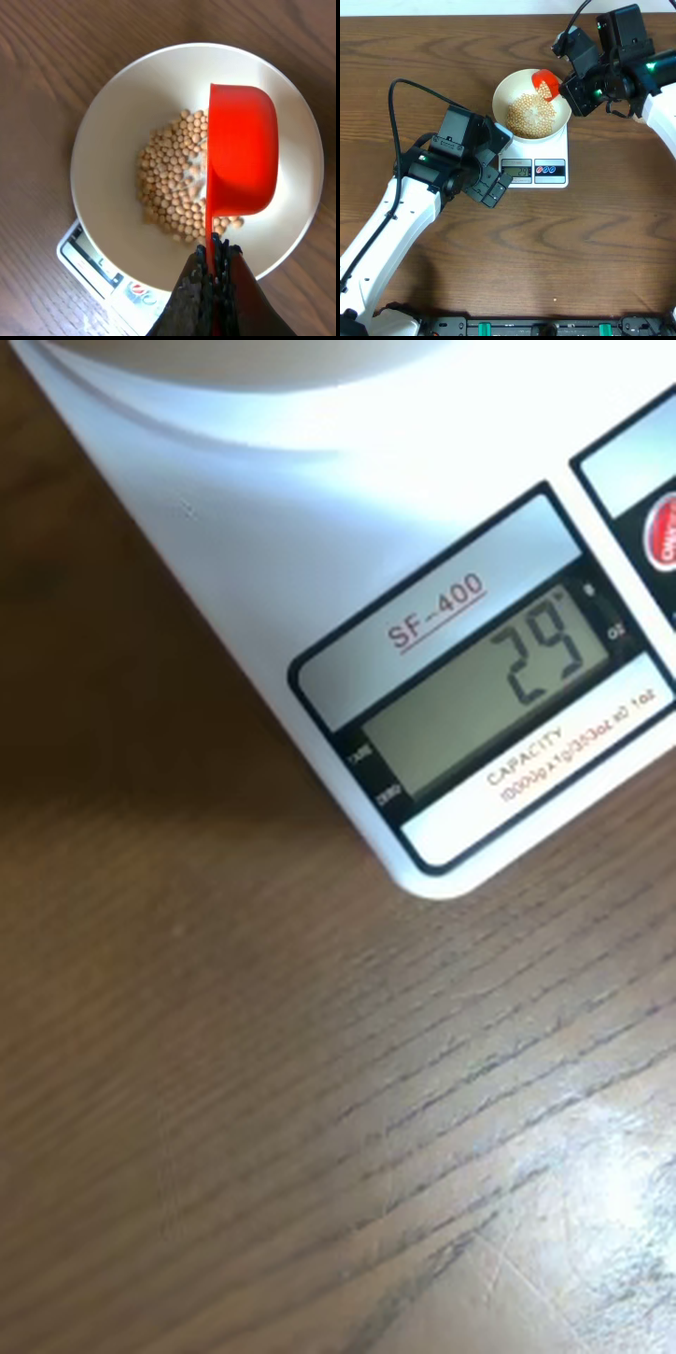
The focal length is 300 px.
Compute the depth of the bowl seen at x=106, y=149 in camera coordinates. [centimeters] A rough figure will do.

24 cm, roughly.

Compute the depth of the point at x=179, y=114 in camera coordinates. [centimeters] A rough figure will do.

27 cm, roughly.

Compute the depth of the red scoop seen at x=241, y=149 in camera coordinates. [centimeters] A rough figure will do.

10 cm, roughly.

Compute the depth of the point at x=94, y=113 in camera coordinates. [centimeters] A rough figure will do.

22 cm, roughly.

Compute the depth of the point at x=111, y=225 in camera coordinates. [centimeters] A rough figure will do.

22 cm, roughly.

